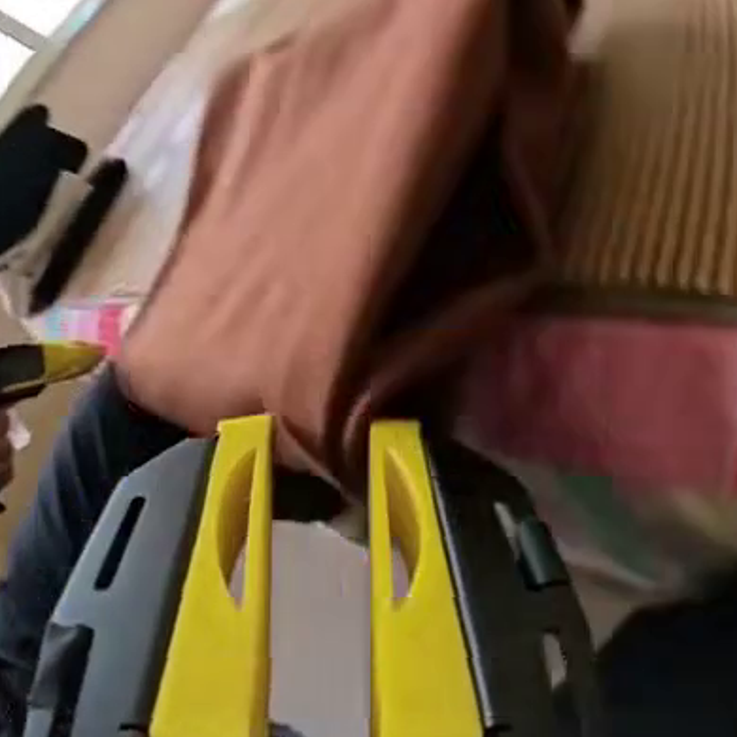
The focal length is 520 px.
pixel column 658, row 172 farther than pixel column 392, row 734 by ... 13.3 centimeters
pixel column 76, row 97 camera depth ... 142.5 centimeters
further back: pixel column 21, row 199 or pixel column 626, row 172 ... pixel column 21, row 199
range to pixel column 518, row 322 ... 19.8 centimeters
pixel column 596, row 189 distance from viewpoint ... 20.4 centimeters
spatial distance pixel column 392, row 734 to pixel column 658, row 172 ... 21.3 centimeters
